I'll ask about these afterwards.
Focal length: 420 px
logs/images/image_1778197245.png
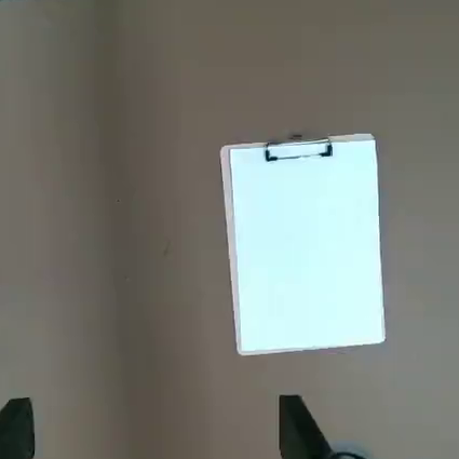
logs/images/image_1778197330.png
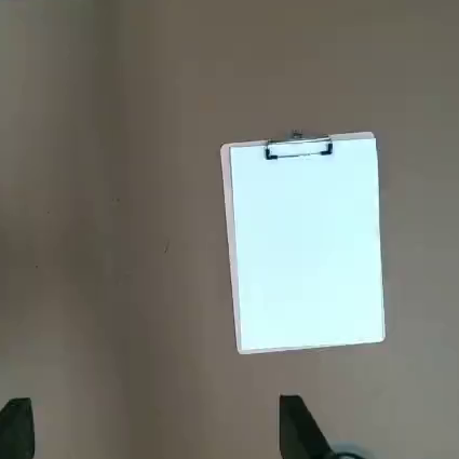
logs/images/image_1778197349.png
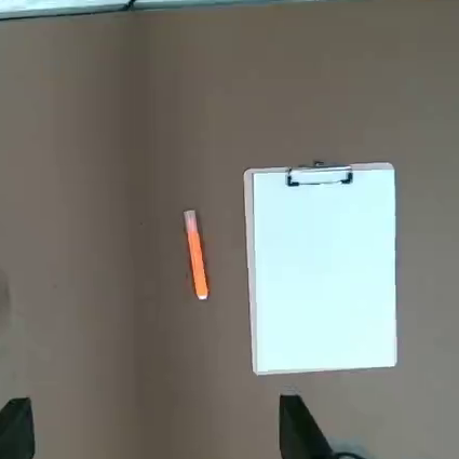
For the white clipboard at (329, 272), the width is 22 centimetres.
